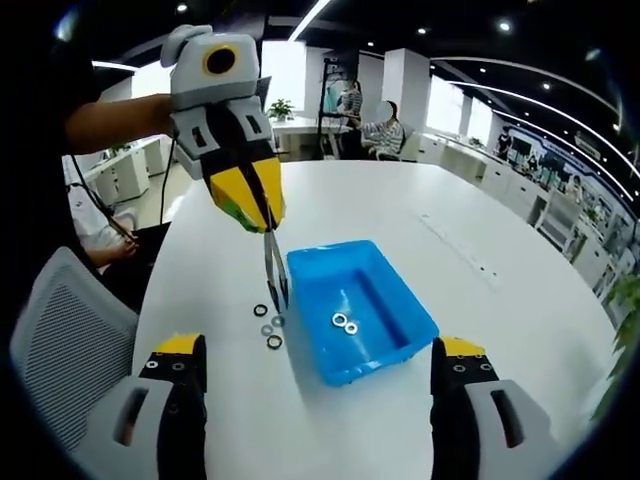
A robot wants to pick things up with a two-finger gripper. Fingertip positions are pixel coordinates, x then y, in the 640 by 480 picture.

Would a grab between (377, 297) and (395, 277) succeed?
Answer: Yes

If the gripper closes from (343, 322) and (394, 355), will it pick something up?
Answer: No

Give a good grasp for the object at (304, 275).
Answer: [[295, 324], [319, 319]]

